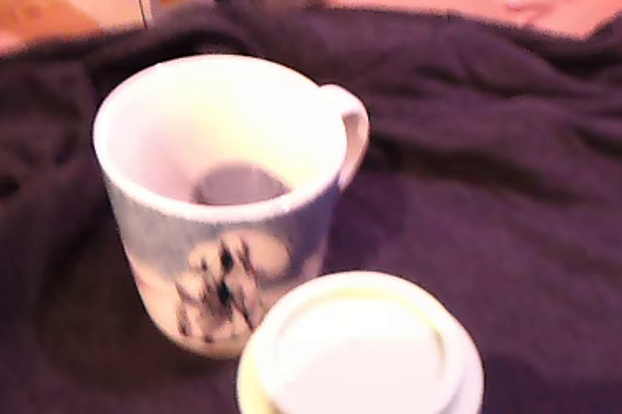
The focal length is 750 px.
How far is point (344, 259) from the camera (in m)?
0.32
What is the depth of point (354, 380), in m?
0.09
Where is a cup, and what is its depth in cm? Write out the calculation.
Position in the image: (228, 156)
Opposite edges: (157, 325), (259, 60)
Size in pixels = √((259 - 157)² + (325 - 60)²) = 284 px
True size ≈ 10.6 cm
Distance = focal length × true size / size in pixels = 750 × 10.6 / 284 = 28.0 cm
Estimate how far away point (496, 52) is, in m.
0.39
